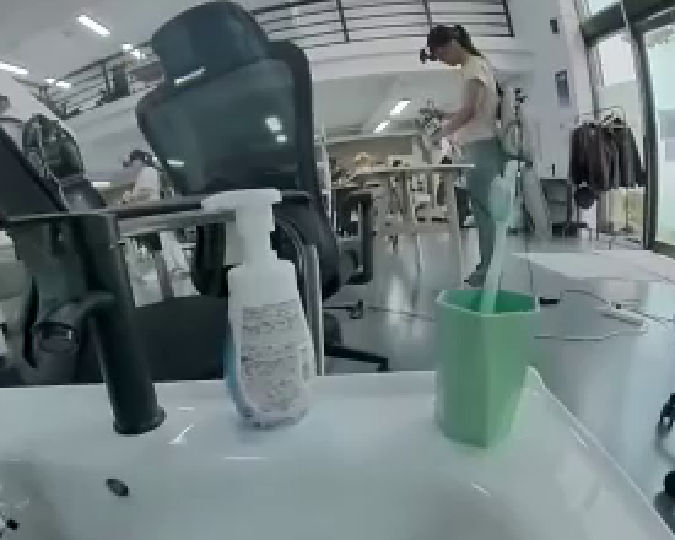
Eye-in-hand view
point (288,219) camera range	514 millimeters
depth reading for point (460,460)	234 millimeters
depth reading for point (241,45)	844 millimeters
camera depth of point (364,418)	275 millimeters
farther from viewpoint point (258,411) vs point (283,212)	point (283,212)
measured depth of point (450,413)	255 millimeters
